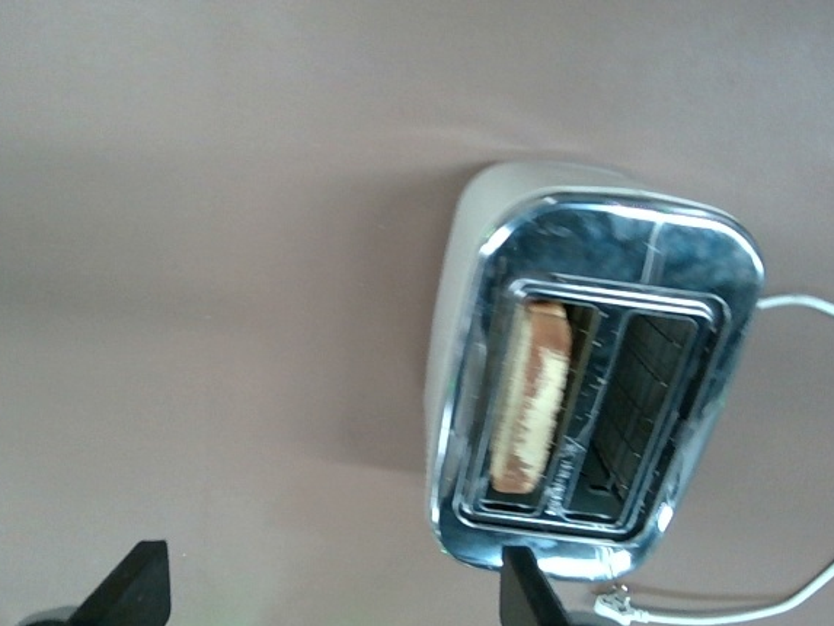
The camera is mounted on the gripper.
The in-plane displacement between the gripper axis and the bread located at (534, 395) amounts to 0.093 m right and 0.022 m up.
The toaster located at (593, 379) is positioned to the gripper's right.
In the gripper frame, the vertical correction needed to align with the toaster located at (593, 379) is 0.027 m up.
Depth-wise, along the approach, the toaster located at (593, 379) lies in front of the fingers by 0.150 m.
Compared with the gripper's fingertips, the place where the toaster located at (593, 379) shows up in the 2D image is higher.
